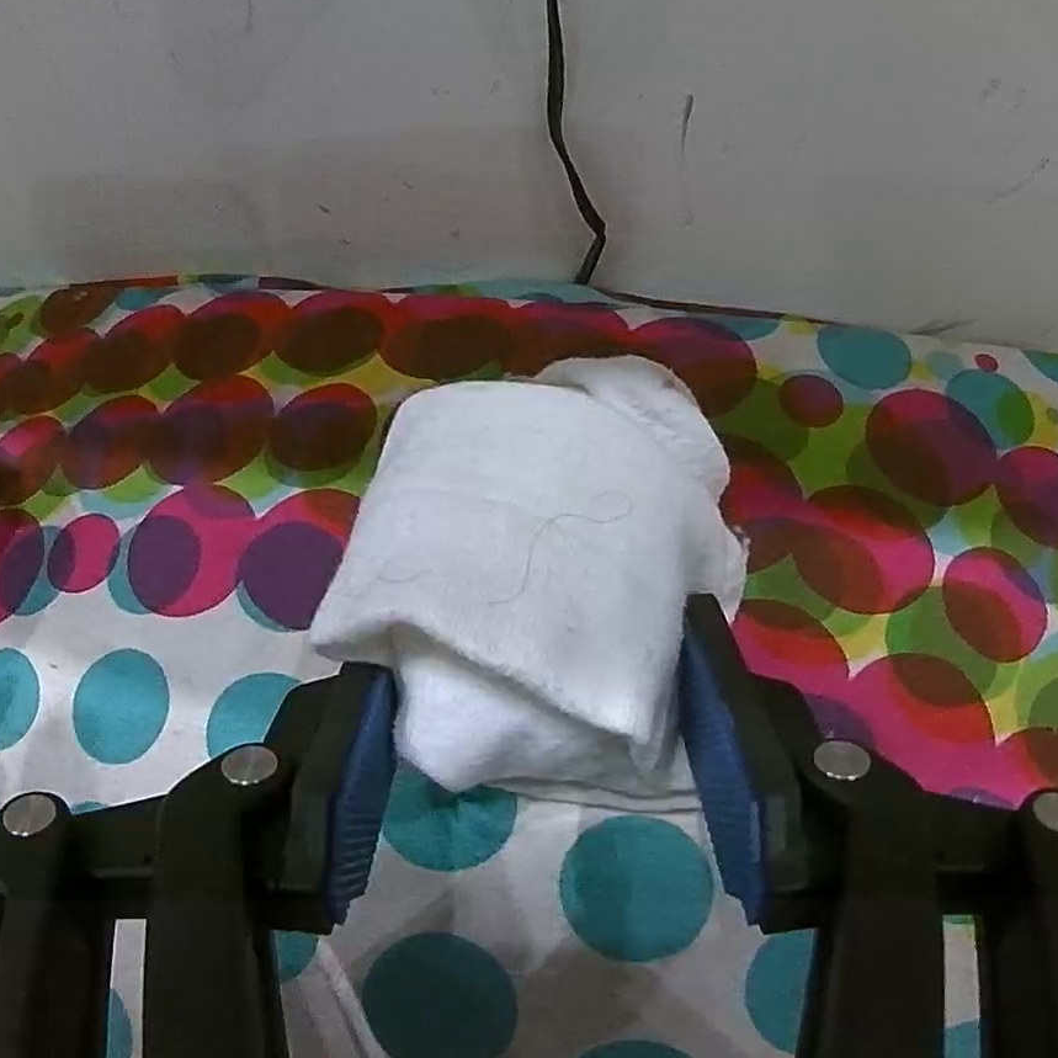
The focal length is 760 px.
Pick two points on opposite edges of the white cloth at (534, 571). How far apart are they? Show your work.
Actual size ≈ 4.8 cm
Edge pixels: (354, 526), (681, 609)
Size in the image = sqrt((681 - 354)^2 + (609 - 526)^2) = 337 px
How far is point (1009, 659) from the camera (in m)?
0.118
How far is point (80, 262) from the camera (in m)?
0.216
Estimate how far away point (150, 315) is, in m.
0.200
